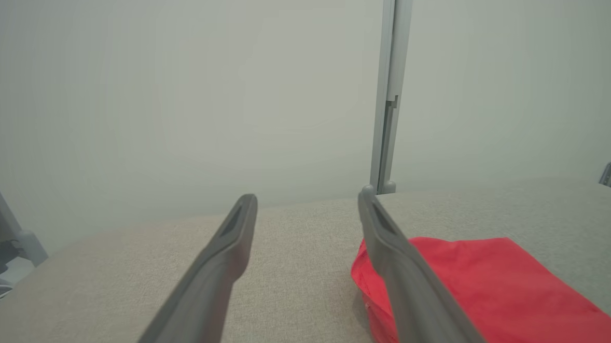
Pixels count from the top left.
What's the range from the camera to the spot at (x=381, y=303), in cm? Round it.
Roughly 20 centimeters.

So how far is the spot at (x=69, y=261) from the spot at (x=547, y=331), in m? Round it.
My estimate is 0.56 meters.

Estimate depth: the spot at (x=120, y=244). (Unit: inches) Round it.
Depth: 15 inches.

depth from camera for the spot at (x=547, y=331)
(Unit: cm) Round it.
Roughly 18 centimeters.

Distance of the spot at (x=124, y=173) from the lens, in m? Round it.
Its depth is about 0.65 meters.

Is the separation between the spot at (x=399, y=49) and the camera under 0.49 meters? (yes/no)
no

